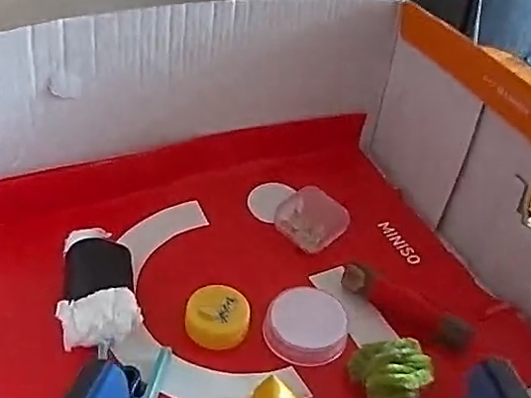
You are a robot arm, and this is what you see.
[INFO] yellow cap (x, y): (217,315)
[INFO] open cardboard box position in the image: (195,60)
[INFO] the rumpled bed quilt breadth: not in the image
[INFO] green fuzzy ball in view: yes
